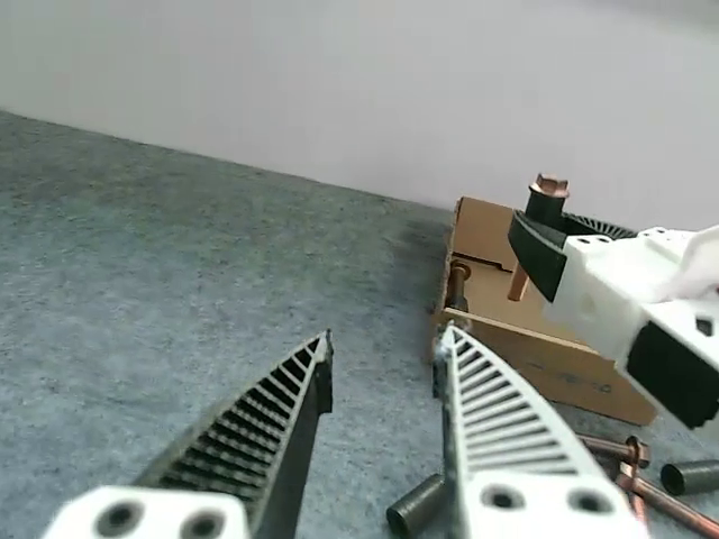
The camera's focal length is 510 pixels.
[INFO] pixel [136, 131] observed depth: 51.9 cm
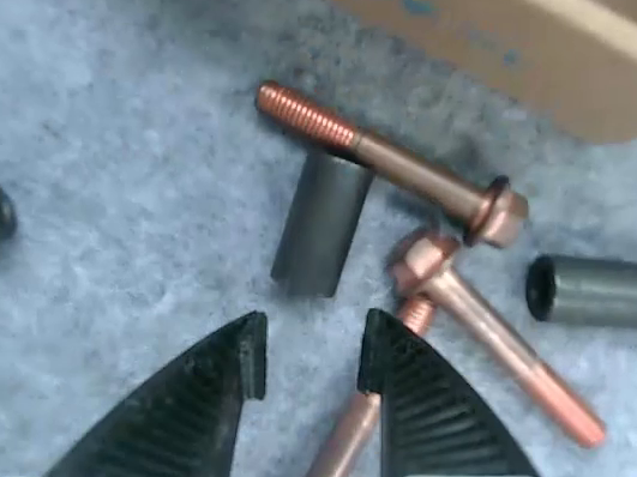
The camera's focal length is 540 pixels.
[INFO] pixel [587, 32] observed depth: 9.6 cm
